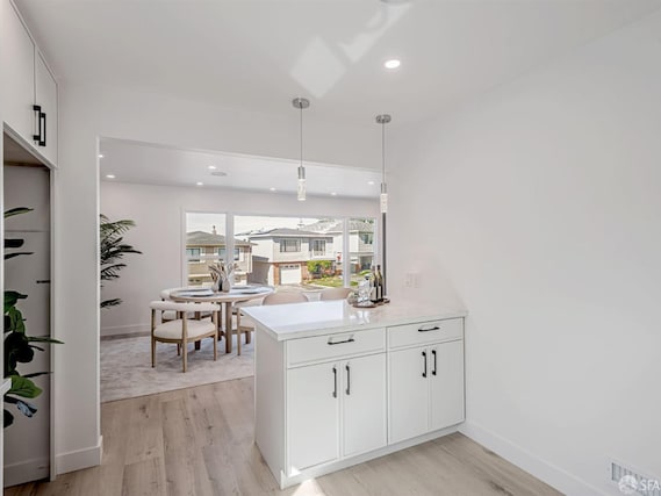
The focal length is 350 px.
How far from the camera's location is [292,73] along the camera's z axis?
6.86 feet

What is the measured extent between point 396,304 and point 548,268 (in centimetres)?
108

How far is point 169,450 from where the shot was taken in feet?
7.62

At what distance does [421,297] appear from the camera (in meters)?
2.89

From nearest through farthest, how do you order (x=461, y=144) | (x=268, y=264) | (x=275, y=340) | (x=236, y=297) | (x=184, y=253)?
(x=275, y=340) → (x=461, y=144) → (x=236, y=297) → (x=184, y=253) → (x=268, y=264)

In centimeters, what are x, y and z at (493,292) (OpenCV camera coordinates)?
(107, 29, 233)

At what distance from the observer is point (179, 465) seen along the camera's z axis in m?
2.15

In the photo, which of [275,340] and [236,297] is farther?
[236,297]

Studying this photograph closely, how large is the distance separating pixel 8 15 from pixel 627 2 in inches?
101

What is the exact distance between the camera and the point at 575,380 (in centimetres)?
188

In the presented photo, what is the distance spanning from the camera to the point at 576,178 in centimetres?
187

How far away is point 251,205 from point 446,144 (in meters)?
4.54

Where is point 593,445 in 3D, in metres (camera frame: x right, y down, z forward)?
(1.33, 1.00, 1.80)

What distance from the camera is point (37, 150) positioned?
5.69 feet

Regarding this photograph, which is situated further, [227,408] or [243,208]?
[243,208]

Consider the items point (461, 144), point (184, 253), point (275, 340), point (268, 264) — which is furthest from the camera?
point (268, 264)

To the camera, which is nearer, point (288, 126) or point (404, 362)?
point (404, 362)

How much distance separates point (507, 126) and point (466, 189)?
472 mm

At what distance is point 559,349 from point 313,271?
604 cm

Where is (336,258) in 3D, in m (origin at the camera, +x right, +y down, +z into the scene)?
(0.13, 0.24, 7.99)

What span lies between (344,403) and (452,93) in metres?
2.10

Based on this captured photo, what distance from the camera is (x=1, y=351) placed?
1249mm

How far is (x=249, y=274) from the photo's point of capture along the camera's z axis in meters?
6.75
